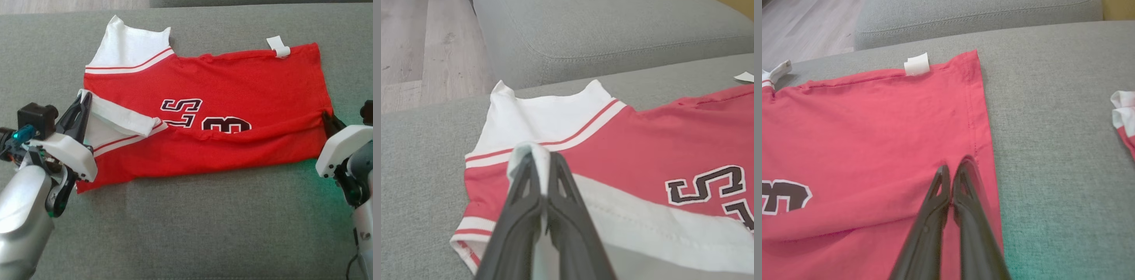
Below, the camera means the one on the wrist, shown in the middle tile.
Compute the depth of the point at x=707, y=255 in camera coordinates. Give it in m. 0.118 m.
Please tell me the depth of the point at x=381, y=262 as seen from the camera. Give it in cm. It's about 17.0 cm away.
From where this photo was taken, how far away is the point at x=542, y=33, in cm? Maybe 54.3 cm.
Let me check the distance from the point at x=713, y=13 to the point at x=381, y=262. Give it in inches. I'd say 28.6 in.
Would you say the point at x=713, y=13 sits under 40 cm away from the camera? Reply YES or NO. NO
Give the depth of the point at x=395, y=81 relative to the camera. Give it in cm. About 101.8 cm from the camera.
